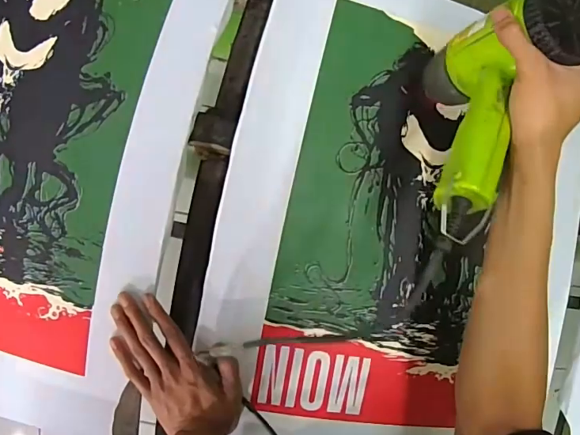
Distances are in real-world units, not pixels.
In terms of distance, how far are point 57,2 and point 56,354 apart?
39.1cm

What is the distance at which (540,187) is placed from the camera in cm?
32.3

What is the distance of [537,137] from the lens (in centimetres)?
31.2

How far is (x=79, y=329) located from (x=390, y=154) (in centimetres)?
39.6

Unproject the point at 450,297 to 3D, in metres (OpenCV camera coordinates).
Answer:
(0.183, 0.094, 0.538)

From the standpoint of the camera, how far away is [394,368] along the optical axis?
0.531 metres

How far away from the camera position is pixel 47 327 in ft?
1.576

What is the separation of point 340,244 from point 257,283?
10.0cm

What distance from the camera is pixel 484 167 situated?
0.317 meters

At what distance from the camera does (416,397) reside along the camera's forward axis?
53.5 cm

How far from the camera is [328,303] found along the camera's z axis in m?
0.524

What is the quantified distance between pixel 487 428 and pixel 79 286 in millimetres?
423

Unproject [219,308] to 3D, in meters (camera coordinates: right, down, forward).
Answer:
(-0.077, 0.096, 0.511)

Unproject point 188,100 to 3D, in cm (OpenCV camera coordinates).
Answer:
(-11.1, -12.3, 50.3)

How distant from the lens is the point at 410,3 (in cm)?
53.4

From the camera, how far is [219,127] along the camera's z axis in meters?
0.578

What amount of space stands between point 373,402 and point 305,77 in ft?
1.227
